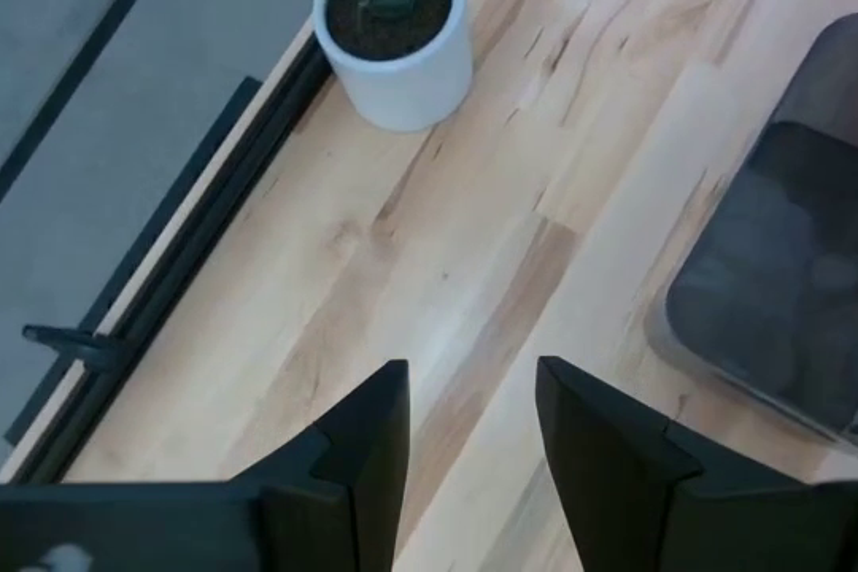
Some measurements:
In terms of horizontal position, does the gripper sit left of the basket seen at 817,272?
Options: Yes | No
Yes
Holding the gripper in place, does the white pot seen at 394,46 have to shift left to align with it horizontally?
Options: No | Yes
No
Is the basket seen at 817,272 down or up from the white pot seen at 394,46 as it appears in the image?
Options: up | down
down
